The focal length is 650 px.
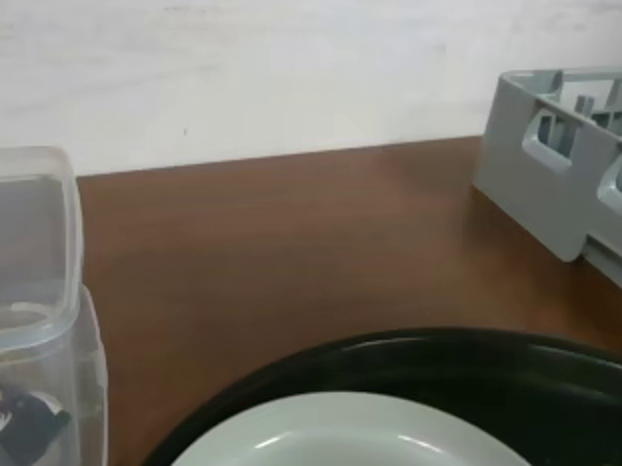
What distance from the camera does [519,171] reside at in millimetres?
563

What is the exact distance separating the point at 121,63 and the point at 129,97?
0.101 ft

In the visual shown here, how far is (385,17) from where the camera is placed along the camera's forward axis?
64.7 cm

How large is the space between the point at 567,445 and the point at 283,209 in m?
0.306

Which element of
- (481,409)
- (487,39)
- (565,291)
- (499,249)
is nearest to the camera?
(481,409)

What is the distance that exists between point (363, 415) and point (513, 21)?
0.520 meters

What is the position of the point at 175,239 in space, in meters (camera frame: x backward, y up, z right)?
(-0.511, -0.005, -0.108)

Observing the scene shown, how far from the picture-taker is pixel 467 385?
37.6 cm

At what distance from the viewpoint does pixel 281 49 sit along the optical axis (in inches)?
24.52

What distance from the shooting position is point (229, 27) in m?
0.595

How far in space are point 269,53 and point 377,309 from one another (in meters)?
0.293

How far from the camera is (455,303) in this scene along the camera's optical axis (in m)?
0.458

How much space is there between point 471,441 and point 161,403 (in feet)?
0.544

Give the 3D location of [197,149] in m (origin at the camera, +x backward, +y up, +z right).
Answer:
(-0.636, 0.081, -0.112)

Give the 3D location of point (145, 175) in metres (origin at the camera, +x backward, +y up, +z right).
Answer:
(-0.614, 0.055, -0.158)

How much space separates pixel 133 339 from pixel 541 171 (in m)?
0.347

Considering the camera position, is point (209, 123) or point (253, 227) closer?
point (253, 227)

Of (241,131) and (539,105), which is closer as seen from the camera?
(539,105)

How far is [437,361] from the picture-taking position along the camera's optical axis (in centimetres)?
38.5

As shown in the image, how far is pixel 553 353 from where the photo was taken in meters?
0.382

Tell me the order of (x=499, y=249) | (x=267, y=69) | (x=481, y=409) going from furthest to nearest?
(x=267, y=69), (x=499, y=249), (x=481, y=409)

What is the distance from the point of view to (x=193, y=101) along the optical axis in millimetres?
613

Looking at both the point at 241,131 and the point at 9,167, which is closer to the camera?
the point at 9,167
